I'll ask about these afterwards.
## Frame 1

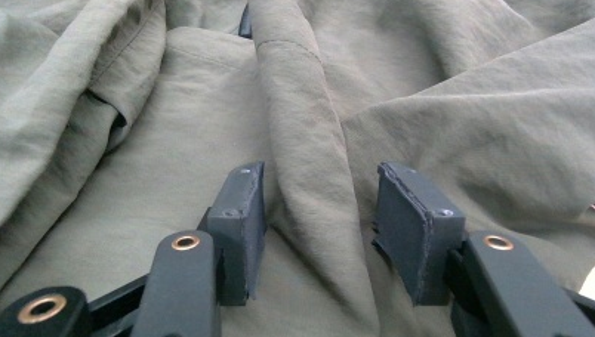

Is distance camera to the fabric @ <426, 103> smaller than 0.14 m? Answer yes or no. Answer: yes
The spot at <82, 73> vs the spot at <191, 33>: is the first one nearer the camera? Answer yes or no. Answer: yes
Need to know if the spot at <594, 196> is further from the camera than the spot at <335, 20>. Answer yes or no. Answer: no
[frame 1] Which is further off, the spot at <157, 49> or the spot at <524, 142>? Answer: the spot at <157, 49>
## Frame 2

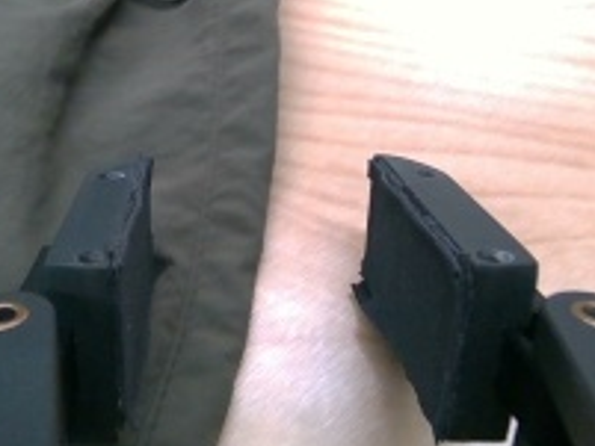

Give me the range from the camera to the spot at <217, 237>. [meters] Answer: 0.105 m
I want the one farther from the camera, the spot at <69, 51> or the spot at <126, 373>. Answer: the spot at <69, 51>
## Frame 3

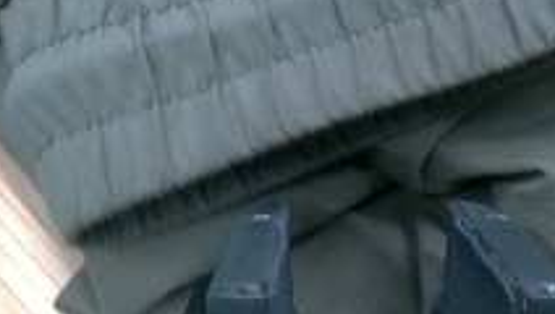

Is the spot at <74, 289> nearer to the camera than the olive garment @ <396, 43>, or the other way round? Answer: the olive garment @ <396, 43>
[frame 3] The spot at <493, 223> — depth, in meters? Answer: 0.087 m
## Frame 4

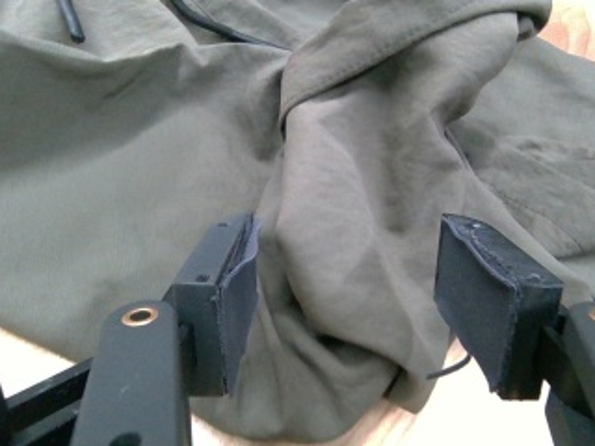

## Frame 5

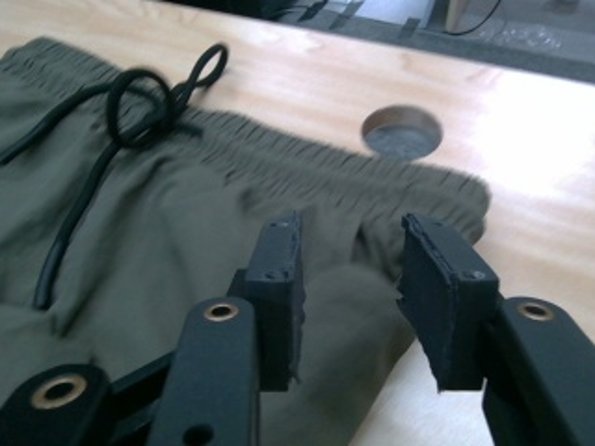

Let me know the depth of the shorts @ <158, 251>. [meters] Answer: 0.214 m
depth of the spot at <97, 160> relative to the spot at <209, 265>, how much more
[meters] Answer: 0.048 m
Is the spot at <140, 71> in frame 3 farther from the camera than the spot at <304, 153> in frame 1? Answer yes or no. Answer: yes
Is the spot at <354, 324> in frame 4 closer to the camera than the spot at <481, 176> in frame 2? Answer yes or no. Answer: yes
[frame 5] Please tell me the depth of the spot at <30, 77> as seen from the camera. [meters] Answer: 0.301 m
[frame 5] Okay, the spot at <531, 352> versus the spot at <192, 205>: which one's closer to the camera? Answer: the spot at <531, 352>
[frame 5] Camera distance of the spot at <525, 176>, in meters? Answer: 0.210 m
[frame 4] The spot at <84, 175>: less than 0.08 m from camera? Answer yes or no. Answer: no
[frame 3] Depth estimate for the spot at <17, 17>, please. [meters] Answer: 0.121 m
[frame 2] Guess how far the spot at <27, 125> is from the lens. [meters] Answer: 0.117 m
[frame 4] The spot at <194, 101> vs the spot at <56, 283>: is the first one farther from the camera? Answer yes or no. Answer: yes
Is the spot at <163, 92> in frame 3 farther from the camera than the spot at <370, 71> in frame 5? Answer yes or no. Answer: no
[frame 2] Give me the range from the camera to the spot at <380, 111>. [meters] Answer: 0.139 m
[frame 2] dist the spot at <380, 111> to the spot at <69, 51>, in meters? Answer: 0.067 m
